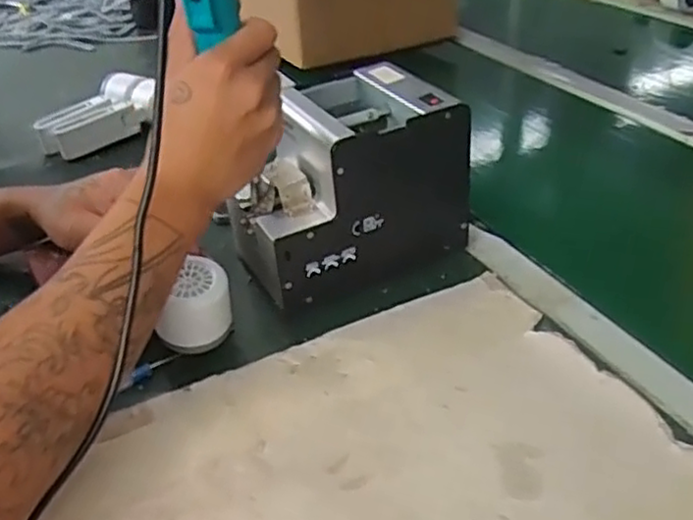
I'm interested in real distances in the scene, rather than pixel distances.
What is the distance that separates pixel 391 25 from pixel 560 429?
0.726 metres

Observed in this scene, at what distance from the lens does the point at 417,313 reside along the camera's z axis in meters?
0.573

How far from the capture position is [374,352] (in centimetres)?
53.9

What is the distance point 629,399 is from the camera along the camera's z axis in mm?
478

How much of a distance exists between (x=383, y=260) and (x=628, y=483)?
0.258m

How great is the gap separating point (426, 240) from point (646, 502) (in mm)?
271

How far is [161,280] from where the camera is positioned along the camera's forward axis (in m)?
0.454

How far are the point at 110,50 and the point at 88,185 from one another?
33.13 inches

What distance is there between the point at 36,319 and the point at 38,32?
107.4 cm

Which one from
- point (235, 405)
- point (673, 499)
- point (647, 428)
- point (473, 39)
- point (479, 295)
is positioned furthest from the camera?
point (473, 39)

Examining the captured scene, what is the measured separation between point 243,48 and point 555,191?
1386 mm

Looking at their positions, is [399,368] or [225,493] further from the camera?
[399,368]

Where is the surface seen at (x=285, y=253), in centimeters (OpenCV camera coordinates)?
(-4.7, -0.5, 54.7)

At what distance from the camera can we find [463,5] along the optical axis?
1.580m

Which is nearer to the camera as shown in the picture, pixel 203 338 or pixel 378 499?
pixel 378 499

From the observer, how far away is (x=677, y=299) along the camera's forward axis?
911mm

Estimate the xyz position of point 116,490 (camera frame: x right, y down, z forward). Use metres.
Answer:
(-0.147, 0.147, 0.453)

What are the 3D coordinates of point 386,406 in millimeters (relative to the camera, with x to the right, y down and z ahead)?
(28, 102, 493)

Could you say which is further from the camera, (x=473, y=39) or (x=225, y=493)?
(x=473, y=39)

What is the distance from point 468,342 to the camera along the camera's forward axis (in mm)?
540

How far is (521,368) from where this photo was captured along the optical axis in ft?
1.688

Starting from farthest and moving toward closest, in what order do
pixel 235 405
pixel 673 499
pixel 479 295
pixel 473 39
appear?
pixel 473 39
pixel 479 295
pixel 235 405
pixel 673 499

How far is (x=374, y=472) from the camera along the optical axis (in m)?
0.448
